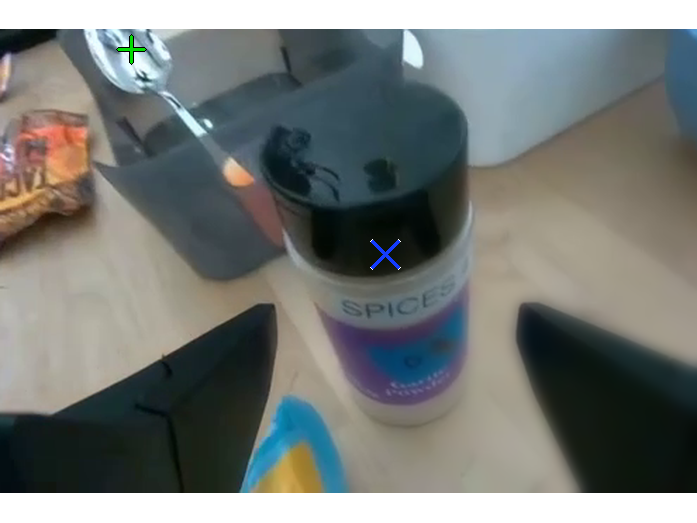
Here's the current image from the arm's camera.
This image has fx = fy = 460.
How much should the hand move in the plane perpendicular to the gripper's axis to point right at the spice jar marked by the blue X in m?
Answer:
Left 0.003 m / up 0.019 m.
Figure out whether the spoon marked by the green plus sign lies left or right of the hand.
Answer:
Left.
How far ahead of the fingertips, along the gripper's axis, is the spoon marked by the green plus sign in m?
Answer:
About 0.208 m.
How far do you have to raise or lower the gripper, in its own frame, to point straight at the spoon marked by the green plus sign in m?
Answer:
Up 0.070 m.
